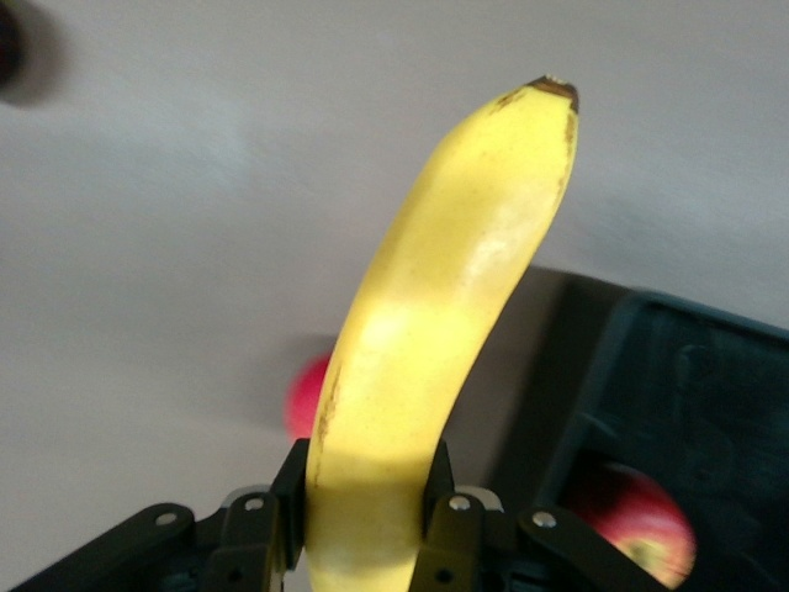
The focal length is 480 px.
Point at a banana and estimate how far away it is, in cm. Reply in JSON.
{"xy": [475, 216], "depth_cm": 10.4}
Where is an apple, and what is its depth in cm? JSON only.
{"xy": [614, 498], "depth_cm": 28.5}
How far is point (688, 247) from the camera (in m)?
0.309
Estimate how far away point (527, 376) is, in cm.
32.8
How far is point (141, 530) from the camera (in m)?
0.104
